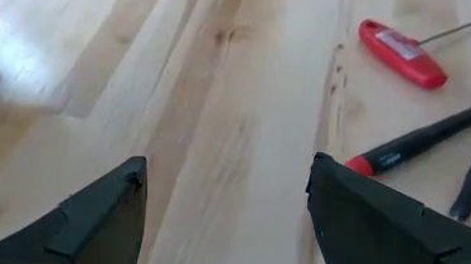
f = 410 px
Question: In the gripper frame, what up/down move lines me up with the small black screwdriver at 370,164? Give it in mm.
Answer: down by 52

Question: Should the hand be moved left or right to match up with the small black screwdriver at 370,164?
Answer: right

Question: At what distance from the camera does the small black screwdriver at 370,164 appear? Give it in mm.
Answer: 224

